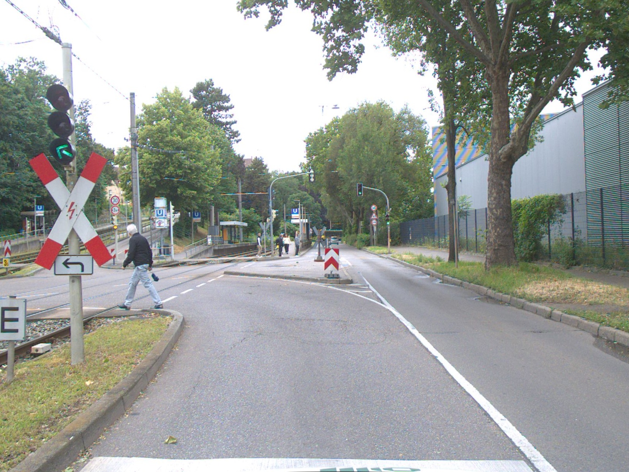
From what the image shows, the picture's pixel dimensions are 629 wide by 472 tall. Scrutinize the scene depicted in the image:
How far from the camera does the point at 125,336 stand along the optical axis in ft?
29.7

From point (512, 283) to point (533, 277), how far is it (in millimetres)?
1390

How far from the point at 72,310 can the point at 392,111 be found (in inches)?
2563

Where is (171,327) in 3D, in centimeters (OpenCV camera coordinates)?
(-221, 135, 994)

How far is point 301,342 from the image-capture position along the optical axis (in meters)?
9.15

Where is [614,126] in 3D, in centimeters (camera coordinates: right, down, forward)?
(1236, -431, 2567)

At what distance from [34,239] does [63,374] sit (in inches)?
2733

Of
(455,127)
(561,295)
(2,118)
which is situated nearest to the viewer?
(561,295)

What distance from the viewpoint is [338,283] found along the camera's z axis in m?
21.4

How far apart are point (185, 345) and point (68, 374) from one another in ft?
7.58

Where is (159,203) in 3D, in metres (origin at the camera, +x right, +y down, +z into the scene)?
(-12.60, -2.48, 52.27)

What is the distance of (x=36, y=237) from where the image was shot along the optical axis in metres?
66.6

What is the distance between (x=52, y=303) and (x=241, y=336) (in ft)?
28.6

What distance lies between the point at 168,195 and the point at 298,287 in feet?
141

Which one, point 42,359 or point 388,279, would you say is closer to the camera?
point 42,359

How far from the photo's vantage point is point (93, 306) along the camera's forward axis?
48.7 ft

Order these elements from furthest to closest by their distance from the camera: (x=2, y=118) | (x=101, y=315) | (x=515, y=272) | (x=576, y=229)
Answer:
(x=2, y=118), (x=576, y=229), (x=515, y=272), (x=101, y=315)

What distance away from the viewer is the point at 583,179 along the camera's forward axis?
30.2 meters

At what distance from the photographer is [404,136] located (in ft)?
239

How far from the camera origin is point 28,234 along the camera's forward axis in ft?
203

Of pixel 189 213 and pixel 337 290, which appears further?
pixel 189 213

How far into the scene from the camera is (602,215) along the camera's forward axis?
67.5 ft

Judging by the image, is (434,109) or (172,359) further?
(434,109)
